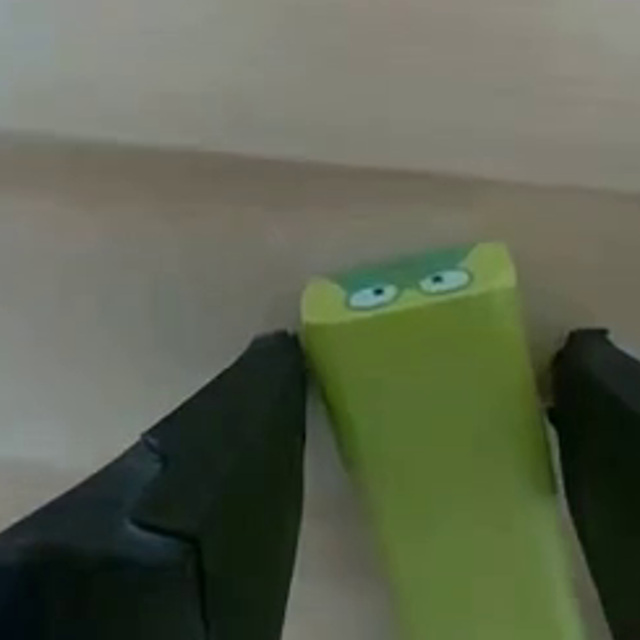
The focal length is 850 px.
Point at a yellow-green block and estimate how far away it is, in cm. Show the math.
Position in the image: (414, 340)
Edge pixels: (362, 494), (549, 457)
Span in pixels = √((549 - 362)² + (494 - 457)²) = 191 px
True span ≈ 2.3 cm
Depth = focal length × true span / span in pixels = 850 × 2.3 / 191 = 10.2 cm
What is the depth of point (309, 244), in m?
0.105
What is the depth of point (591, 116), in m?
0.099
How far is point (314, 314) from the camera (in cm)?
9.7
